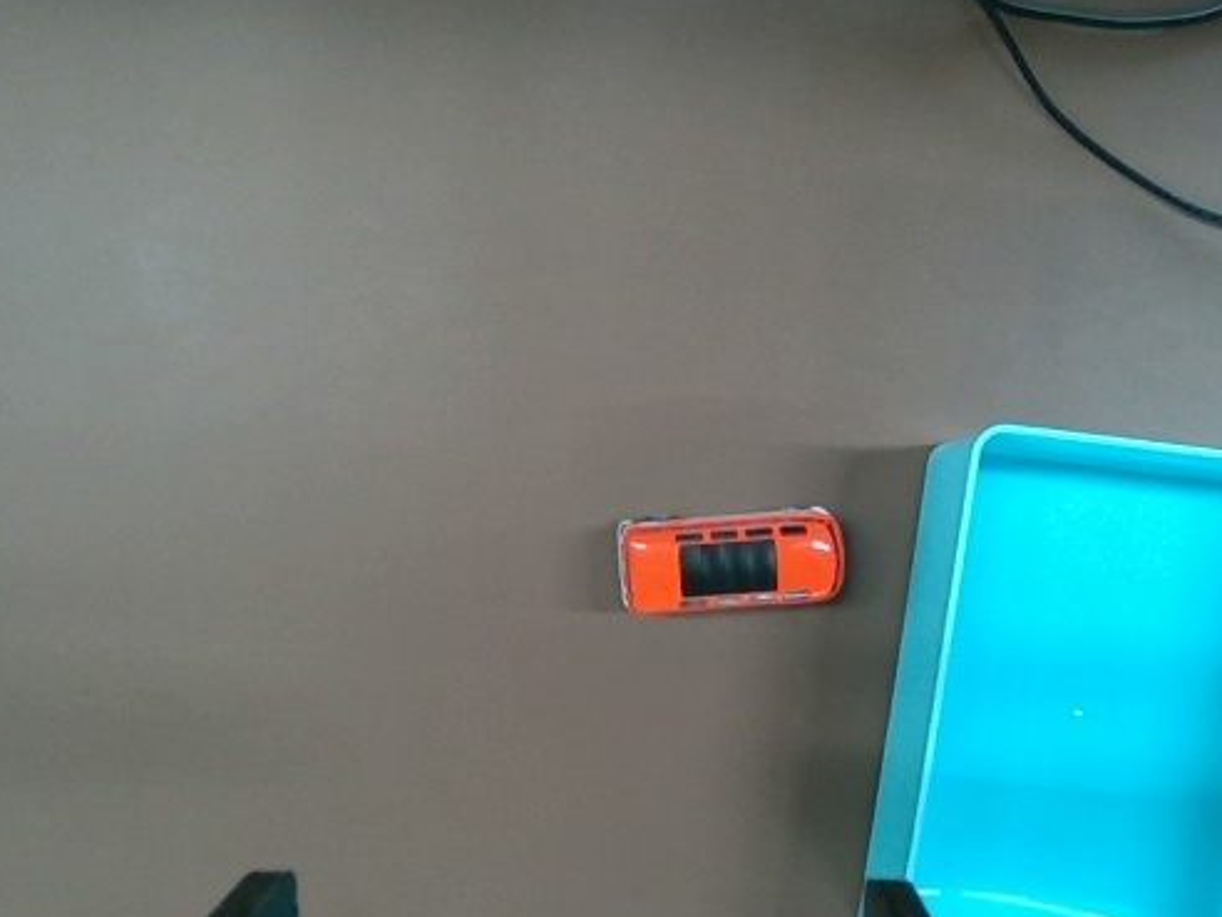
From this photo, how wide is the bus @ (731, 565)? Answer in mm. Reply in plain English.
It's about 49 millimeters across.
Give the true size of the bus @ (731, 565) along its longest axis. Answer in mm. Reply in plain English.
Maybe 117 millimeters.
the depth at the blue box @ (1143, 694)? Answer in mm. Reply in plain English.
The blue box @ (1143, 694) sits about 558 millimeters away.
